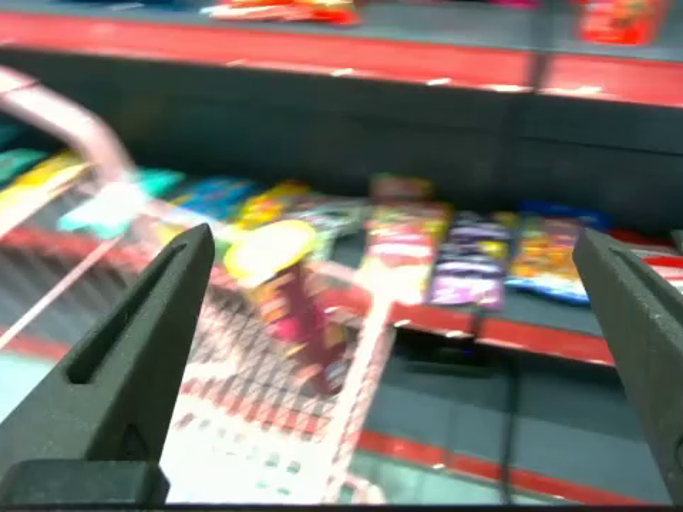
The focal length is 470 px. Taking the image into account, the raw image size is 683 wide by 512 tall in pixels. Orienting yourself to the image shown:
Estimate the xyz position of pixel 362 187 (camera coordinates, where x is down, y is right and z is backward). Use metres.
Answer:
(-0.145, 0.046, -0.975)

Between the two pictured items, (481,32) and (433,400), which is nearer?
(481,32)

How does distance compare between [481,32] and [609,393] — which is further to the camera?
[609,393]

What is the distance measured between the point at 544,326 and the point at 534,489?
454mm

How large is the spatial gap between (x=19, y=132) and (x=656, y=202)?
1.409m

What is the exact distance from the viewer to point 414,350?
1086mm

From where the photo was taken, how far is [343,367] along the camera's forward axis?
521 millimetres

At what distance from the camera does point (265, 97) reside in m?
0.908

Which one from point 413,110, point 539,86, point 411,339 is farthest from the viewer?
point 411,339

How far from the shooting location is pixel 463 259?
2.574ft

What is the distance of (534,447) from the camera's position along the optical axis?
37.13 inches

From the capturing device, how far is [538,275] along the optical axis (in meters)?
0.726

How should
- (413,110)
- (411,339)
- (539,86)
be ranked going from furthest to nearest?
(411,339), (413,110), (539,86)

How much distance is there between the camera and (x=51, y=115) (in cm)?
55.4

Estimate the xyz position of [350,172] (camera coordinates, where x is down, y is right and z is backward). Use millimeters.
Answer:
(-173, 22, -963)

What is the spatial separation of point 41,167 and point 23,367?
0.582 meters

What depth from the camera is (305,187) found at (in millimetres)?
1013

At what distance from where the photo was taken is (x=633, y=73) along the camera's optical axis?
1.389 ft

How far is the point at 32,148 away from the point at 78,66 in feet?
0.902

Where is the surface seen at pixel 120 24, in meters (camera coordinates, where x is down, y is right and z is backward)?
(-0.287, -0.273, -0.585)

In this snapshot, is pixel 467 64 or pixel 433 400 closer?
pixel 467 64

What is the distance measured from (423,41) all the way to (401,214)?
0.434m

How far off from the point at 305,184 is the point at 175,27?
1.585ft
